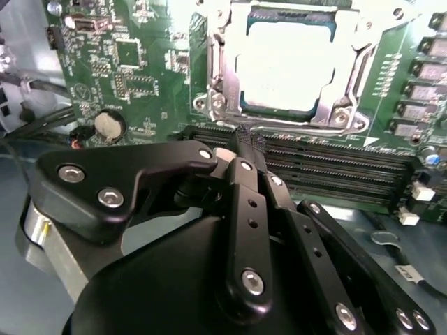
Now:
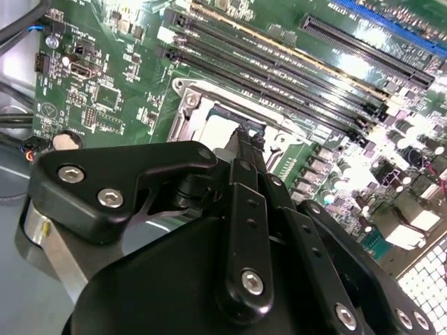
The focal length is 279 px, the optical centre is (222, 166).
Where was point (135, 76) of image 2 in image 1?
[147, 12]
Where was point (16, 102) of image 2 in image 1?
[60, 97]
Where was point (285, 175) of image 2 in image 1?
[386, 86]
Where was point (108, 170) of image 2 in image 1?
on the gripper
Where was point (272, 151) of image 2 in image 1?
[357, 51]
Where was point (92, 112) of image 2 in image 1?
[120, 78]
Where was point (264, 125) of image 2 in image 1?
[333, 13]
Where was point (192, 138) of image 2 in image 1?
[236, 69]
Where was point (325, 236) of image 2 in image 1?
on the gripper
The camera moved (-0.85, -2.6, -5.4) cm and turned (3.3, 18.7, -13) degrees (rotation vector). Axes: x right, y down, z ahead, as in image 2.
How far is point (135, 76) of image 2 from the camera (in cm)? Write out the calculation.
Match in image 1: (147, 12)
Lens distortion: small
Corrected for the turn = (147, 12) rotated by (-3.3, -18.7, 13) degrees = (83, -11)
Shift in y = -11 - 76 = -87 px
Pixels from centre = -11 - 166 = -177 px
Depth = (focal length × move down - pixels from centre × move ahead) / shift = (279 × (-2.6) - (-177) × (-5.4)) / (-87) = (-725.4 - 955.8) / (-87) = -1681.2 / (-87) = 19.3 cm
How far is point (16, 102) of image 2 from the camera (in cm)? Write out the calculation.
Match in image 1: (60, 97)
Lens distortion: small
Corrected for the turn = (60, 97) rotated by (-3.3, -18.7, 13) degrees = (-64, 40)
Shift in x = -64 - 16 = -80 px
Pixels from centre = -64 - 222 = -286 px
Depth = (focal length × move right - pixels from centre × move ahead) / shift = (279 × (-0.85) - (-286) × (-5.4)) / (-80) = (-237.15 - 1544.4) / (-80) = -1781.55 / (-80) = 22.3 cm
